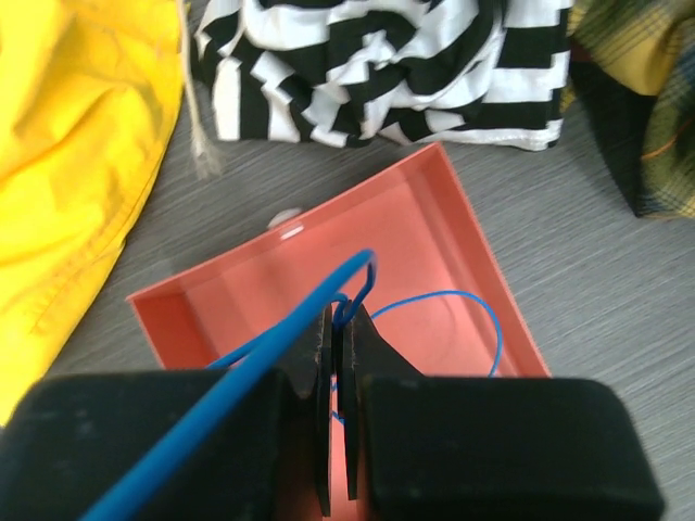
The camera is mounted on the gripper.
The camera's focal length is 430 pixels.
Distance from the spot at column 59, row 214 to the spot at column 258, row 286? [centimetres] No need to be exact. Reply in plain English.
Around 12 cm, point to point.
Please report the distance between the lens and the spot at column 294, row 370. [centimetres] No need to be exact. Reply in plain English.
Around 8 cm.
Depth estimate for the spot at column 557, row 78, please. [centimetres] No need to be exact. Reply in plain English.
Roughly 21 cm from the viewpoint.
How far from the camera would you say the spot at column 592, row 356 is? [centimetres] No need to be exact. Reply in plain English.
The spot at column 592, row 356 sits about 28 cm away.
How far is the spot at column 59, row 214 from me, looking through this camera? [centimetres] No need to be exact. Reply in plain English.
Its depth is about 24 cm.
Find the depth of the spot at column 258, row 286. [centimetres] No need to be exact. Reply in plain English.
About 28 cm.
